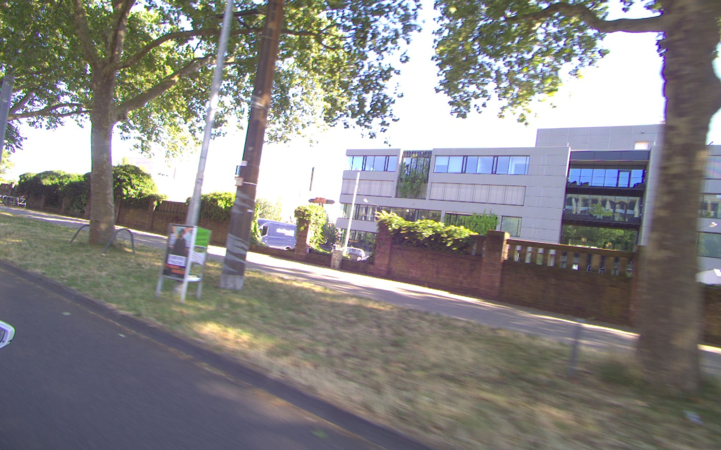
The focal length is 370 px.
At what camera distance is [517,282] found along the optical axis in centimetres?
1359

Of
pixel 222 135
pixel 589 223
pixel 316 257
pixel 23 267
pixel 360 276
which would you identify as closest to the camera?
pixel 23 267

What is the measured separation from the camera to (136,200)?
1082 inches

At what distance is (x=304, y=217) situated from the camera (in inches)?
735

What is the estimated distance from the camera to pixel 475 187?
49.1 m

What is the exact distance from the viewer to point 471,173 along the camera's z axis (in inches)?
2186

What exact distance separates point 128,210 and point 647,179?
50.4m

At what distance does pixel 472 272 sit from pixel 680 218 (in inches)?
398

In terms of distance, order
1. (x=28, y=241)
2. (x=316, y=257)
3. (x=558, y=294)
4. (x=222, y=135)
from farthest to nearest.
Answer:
1. (x=222, y=135)
2. (x=316, y=257)
3. (x=558, y=294)
4. (x=28, y=241)

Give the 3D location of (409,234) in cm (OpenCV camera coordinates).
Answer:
(201, -3, 1568)

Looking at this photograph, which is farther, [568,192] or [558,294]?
[568,192]

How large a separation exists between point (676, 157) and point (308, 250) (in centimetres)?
1563

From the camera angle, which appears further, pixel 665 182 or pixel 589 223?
pixel 589 223

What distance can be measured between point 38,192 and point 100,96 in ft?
110

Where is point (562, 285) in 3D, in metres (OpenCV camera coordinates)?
(6.96, 1.69, 12.85)

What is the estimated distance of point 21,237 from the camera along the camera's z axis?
12.0m

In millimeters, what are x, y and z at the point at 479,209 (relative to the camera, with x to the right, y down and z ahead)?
(15328, -3164, 48364)

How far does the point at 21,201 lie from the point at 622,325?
48.0 meters

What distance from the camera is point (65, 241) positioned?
492 inches

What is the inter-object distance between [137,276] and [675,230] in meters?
9.17

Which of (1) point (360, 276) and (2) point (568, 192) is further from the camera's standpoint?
(2) point (568, 192)

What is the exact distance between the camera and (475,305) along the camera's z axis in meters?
11.7

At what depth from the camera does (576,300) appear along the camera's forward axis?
12584 millimetres
